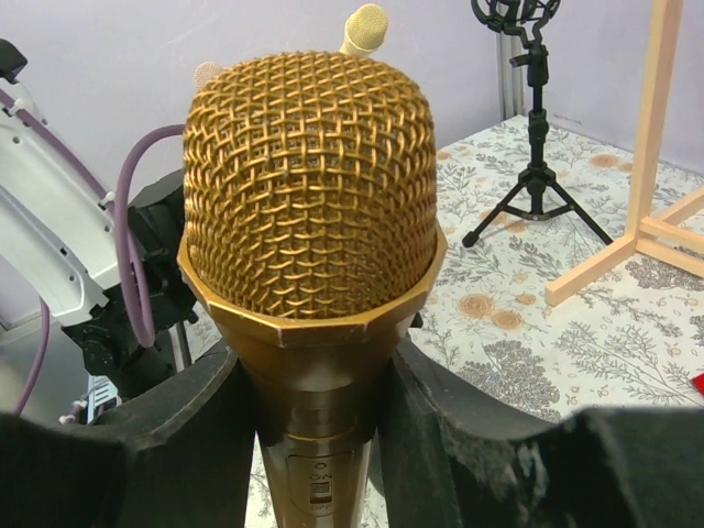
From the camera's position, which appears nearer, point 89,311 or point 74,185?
point 74,185

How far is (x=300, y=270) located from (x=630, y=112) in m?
0.821

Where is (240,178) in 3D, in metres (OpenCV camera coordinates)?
(-0.017, -0.013, 0.069)

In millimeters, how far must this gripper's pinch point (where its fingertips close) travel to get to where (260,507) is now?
349

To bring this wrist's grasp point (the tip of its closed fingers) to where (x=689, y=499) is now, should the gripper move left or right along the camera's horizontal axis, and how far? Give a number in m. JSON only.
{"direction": "right", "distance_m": 0.033}

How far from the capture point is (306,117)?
0.070 meters

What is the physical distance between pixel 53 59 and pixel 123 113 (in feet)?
0.358

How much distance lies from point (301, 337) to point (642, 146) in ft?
1.727

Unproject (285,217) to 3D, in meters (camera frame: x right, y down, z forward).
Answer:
(-0.010, -0.007, 0.071)

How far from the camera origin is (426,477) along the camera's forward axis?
0.225ft

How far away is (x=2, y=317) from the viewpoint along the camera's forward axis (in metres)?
0.756

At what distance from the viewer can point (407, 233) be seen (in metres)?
0.081

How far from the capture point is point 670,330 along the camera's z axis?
47.9 centimetres

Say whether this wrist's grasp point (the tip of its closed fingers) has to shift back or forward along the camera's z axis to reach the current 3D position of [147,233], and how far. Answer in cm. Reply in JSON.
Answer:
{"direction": "forward", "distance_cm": 23.5}

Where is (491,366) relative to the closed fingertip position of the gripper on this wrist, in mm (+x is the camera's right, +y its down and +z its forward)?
(151, 84, 342)

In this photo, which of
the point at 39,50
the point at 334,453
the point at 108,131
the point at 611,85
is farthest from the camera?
the point at 611,85

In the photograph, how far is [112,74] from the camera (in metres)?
0.656

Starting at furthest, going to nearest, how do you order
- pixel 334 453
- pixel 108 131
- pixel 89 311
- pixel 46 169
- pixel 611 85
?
pixel 611 85 → pixel 108 131 → pixel 89 311 → pixel 46 169 → pixel 334 453

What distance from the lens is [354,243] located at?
7.5cm

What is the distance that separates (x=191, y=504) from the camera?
0.220ft

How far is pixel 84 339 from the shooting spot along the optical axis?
0.461m

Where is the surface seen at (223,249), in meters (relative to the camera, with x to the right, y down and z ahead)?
(-0.021, -0.002, 0.075)

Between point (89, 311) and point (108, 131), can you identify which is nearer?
point (89, 311)

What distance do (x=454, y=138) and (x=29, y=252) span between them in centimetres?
77.4

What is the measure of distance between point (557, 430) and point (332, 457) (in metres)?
0.085

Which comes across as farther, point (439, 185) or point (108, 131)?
point (439, 185)
